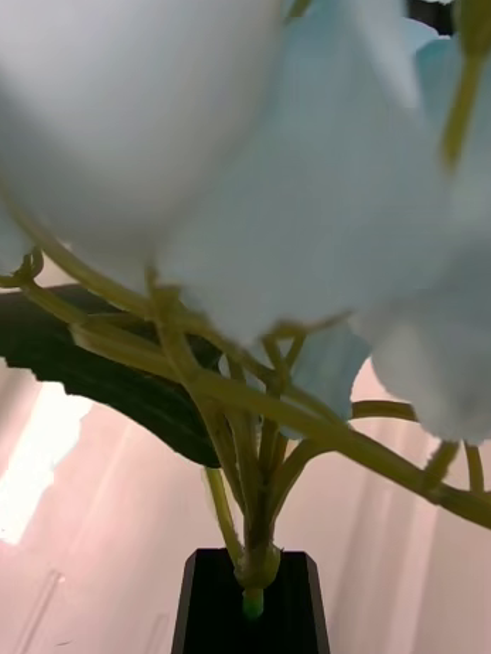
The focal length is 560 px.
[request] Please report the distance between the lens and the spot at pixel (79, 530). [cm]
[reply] I'd estimate 30.1 centimetres.
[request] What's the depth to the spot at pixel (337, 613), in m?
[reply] Approximately 0.309 metres.
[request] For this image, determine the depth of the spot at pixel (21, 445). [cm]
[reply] 31.3 centimetres.
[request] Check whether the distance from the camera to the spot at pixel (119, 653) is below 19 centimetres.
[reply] no
